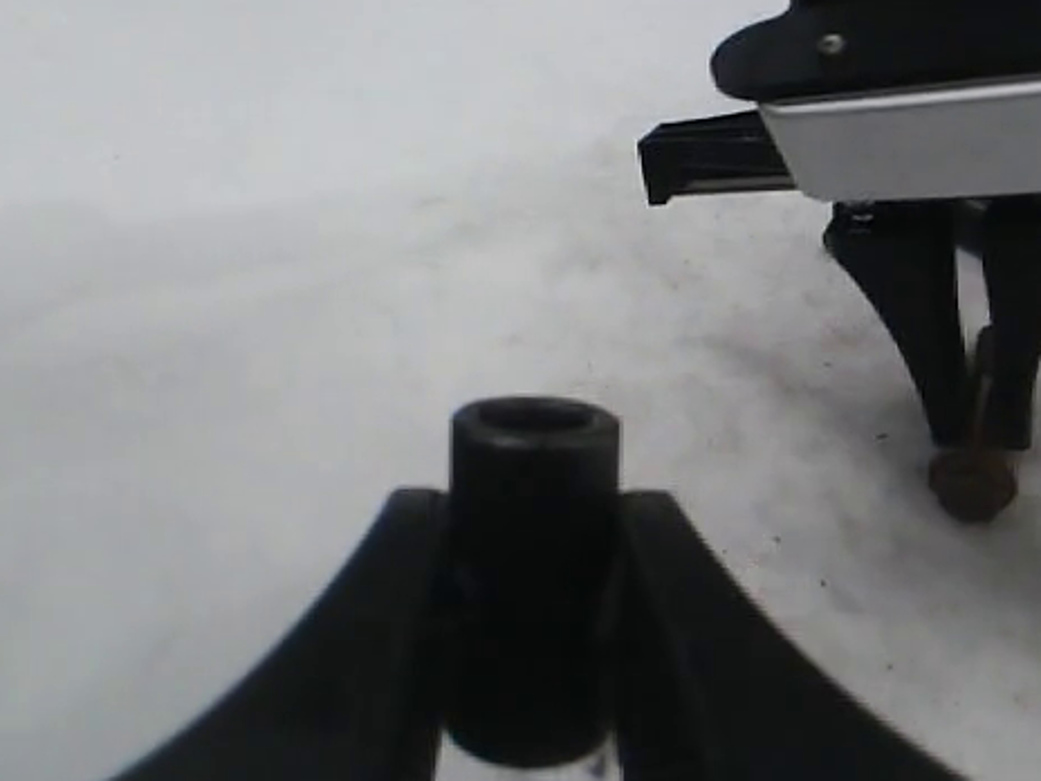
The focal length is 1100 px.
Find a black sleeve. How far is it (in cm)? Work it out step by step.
Pixel: (535, 571)
Opposite edges: (528, 768), (536, 398)
Apparent size = √((536 − 528)² + (768 − 398)²) = 370 px
Physical size ≈ 3.7 cm
Depth = focal length × physical size / apparent size = 1100 × 3.7 / 370 = 11.0 cm
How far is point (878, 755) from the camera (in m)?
0.071
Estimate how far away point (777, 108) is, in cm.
19.6
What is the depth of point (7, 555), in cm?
29.5
